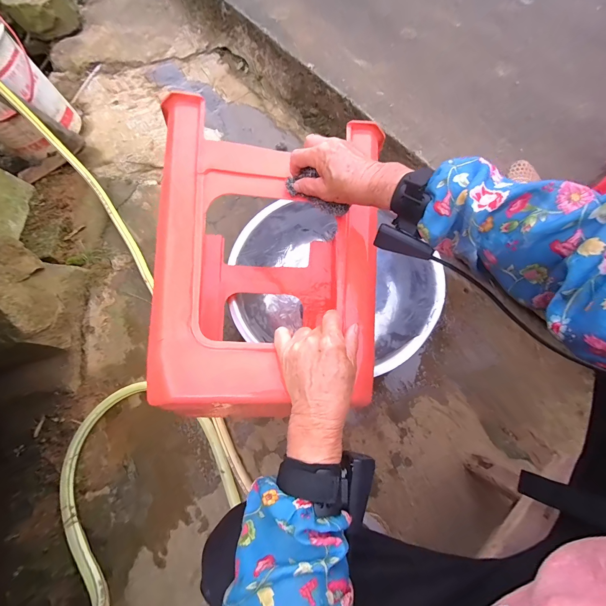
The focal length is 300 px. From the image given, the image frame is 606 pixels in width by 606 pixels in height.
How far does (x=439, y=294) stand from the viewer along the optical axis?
26.76 inches

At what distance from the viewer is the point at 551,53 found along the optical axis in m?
0.891

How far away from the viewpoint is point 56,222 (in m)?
0.959

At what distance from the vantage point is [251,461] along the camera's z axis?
708 mm

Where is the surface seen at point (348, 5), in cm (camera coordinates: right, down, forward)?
(15.8, -104.7, 105.5)

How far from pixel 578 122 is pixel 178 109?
1067 millimetres

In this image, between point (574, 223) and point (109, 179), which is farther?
point (109, 179)

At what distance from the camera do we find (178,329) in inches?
13.58

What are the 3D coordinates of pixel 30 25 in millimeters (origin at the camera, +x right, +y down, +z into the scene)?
(-1171, -1195, 1289)

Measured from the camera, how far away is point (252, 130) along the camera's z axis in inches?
43.40

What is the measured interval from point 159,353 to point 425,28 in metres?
1.281

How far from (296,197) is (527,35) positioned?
3.564ft

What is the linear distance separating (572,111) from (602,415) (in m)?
0.925

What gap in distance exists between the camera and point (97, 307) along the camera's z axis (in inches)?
33.19

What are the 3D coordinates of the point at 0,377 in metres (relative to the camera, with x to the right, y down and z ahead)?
(-0.705, 0.175, 0.700)

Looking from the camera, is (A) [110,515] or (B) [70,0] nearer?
(A) [110,515]

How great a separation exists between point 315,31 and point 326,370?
48.13 inches

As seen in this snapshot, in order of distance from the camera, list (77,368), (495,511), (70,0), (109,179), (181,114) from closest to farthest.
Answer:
(181,114) < (495,511) < (77,368) < (109,179) < (70,0)

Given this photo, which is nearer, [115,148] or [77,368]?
[77,368]

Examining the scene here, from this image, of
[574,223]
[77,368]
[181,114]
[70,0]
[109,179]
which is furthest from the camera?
[70,0]

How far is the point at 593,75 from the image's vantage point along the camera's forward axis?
89.9 cm

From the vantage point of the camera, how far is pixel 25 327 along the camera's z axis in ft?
1.965

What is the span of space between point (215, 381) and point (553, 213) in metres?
0.352
